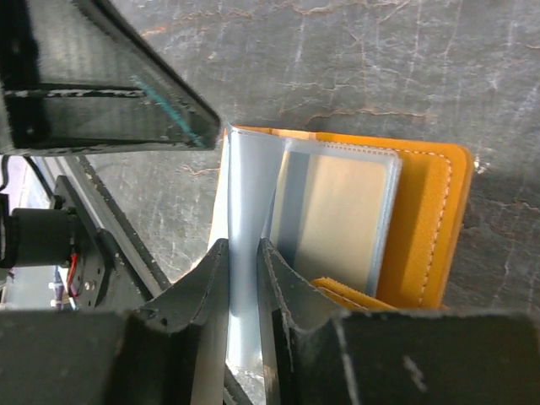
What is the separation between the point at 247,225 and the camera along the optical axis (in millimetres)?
135

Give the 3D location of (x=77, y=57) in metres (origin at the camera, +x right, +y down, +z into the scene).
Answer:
(-0.073, -0.054, 0.132)

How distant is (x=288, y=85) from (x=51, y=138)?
0.120 metres

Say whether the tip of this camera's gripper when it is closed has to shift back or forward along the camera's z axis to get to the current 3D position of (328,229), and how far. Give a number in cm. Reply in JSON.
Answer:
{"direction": "back", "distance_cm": 3.0}

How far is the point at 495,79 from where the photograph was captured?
132 mm

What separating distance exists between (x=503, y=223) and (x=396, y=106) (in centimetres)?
6.0

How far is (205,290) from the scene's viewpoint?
0.088 m

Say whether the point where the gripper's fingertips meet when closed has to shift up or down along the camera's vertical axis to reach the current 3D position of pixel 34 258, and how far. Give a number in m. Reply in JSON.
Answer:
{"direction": "down", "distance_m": 0.039}

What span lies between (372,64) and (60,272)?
0.427 m

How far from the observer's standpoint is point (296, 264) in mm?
131

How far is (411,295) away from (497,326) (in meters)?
0.066

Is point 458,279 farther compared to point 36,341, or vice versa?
point 458,279

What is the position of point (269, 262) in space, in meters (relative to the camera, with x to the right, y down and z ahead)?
(0.000, 0.018, 0.112)

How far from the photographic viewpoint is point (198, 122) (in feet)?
0.490

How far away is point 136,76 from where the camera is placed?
138mm

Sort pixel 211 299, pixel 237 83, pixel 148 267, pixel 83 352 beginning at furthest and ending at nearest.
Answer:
1. pixel 148 267
2. pixel 237 83
3. pixel 211 299
4. pixel 83 352

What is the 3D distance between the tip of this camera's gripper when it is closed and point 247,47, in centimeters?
13.5

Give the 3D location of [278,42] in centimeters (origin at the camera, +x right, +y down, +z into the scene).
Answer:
(0.4, -9.0, 20.6)

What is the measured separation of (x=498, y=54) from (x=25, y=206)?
0.683 m

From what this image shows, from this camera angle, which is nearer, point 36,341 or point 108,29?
point 36,341

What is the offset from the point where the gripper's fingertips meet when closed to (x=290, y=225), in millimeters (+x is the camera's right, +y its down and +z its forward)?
(18, -9, -16)

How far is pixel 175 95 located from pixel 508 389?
0.139m

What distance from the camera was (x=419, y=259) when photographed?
96 mm

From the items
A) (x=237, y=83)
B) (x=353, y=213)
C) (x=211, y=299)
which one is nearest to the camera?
(x=211, y=299)

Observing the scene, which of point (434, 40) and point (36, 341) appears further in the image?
point (434, 40)

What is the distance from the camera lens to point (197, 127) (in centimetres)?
15.0

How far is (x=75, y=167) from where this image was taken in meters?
0.433
